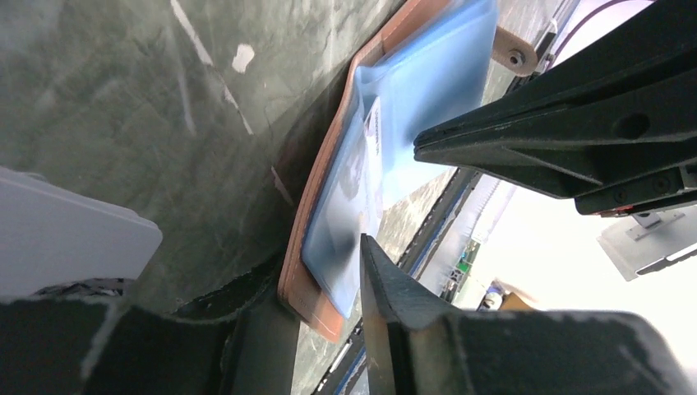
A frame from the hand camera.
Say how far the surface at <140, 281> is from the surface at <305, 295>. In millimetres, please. Looks like 47 millimetres.
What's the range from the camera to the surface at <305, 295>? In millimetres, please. The camera is 113 millimetres from the surface at <305, 295>.
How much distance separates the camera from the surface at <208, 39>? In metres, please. Somewhere near 0.079 metres.
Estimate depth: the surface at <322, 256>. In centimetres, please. I'd estimate 11.8 centimetres.
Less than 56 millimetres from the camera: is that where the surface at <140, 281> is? no
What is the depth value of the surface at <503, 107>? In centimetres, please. About 14.1 centimetres.
